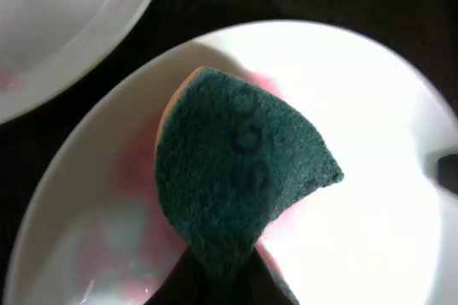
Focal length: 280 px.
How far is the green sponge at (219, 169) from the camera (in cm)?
8.1
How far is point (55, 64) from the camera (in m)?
0.087
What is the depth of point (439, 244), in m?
0.135
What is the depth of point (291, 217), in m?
0.119
